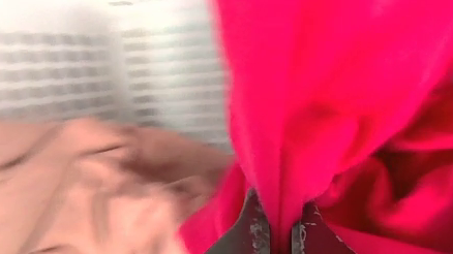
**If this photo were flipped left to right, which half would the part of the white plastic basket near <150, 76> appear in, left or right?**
right

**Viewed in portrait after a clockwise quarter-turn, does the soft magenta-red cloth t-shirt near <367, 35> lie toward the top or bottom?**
bottom

